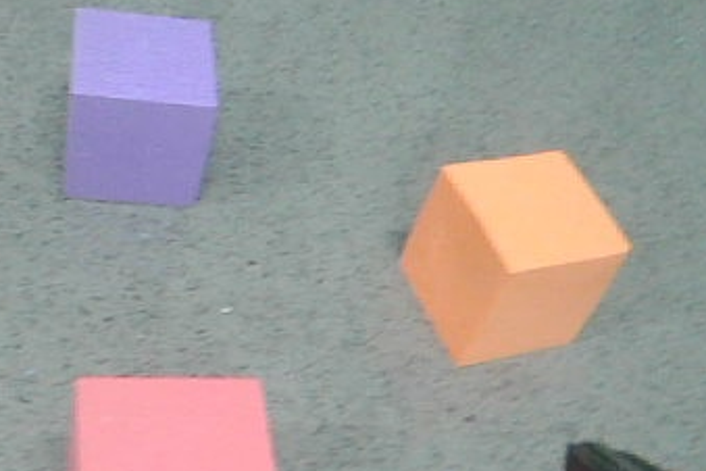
[request] Set the gripper width for the orange cube near column 513, row 251: how wide is it, in inches? Answer in JSON.
[reply] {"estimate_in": 3}
[request] What is the depth value of the orange cube near column 513, row 251, in inches? Answer in JSON.
[reply] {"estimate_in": 16}
